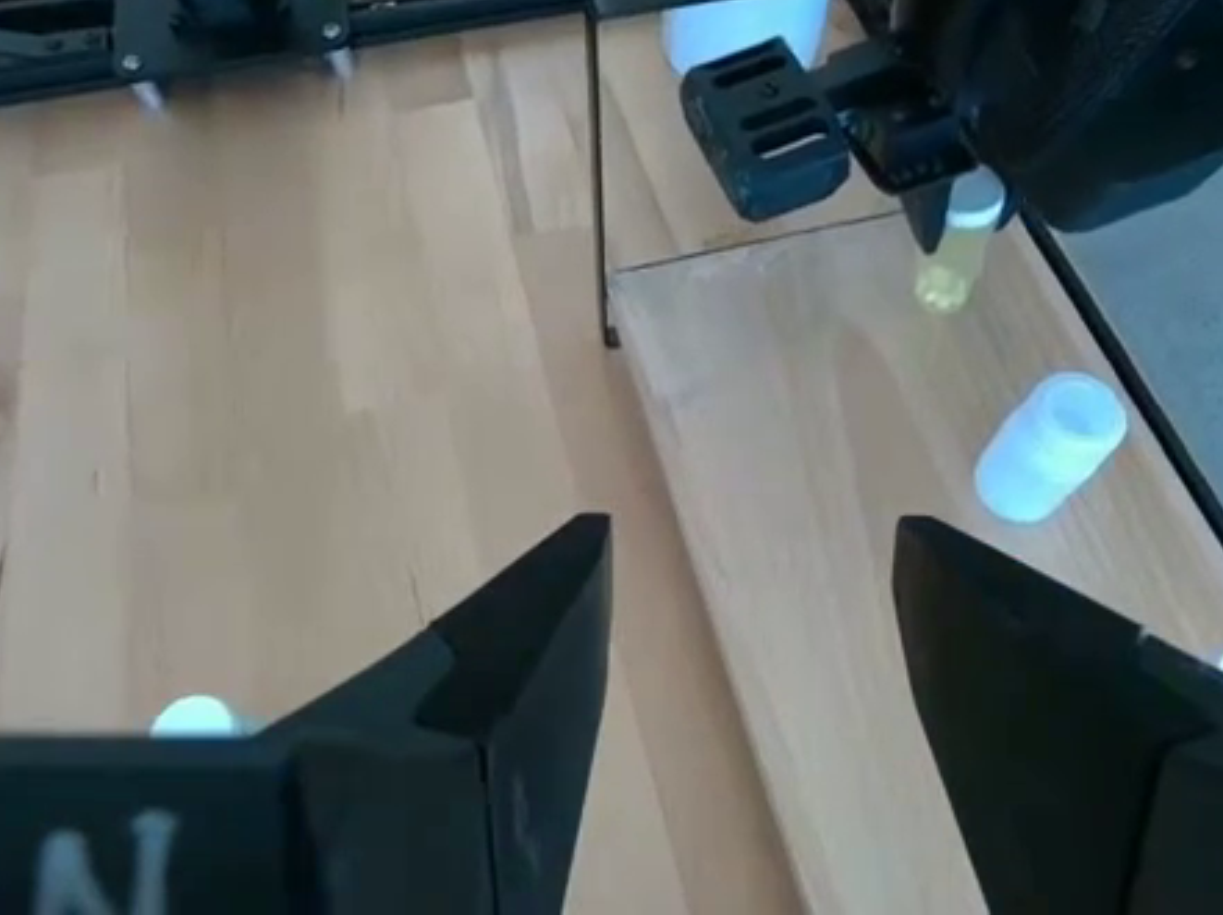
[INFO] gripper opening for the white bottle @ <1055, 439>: 34 millimeters
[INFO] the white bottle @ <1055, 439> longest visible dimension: 64 millimeters
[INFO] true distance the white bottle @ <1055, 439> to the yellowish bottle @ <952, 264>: 87 millimeters
